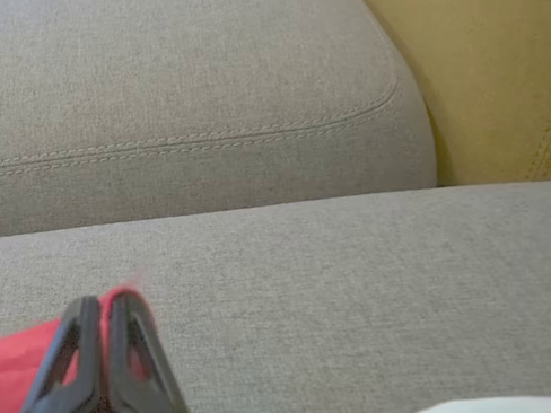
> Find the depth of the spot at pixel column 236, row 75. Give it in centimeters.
Approximately 39.3 centimeters.
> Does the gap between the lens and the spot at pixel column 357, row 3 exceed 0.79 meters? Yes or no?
No.
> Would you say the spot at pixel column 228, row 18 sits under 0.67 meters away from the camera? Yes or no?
Yes.
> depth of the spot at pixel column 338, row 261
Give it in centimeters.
Maybe 24.1 centimeters.
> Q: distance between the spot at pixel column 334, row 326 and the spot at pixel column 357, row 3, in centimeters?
Somewhere around 35.9 centimeters.
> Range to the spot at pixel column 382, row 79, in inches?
Estimated at 16.6 inches.
